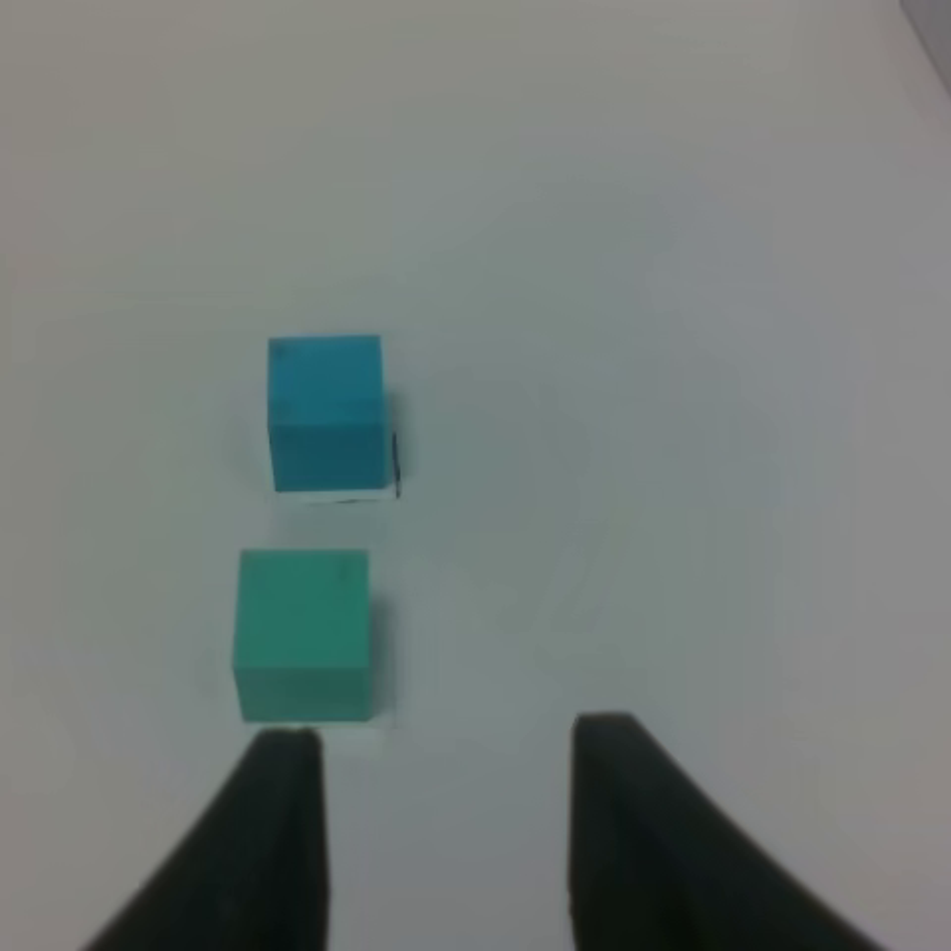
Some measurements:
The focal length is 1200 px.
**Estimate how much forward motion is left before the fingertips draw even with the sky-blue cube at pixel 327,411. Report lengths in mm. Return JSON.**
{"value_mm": 288}

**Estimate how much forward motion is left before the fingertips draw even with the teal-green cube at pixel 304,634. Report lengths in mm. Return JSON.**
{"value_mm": 216}

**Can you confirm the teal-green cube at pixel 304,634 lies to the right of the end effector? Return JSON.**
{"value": false}

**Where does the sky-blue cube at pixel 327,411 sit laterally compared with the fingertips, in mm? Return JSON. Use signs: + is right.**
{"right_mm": -17}

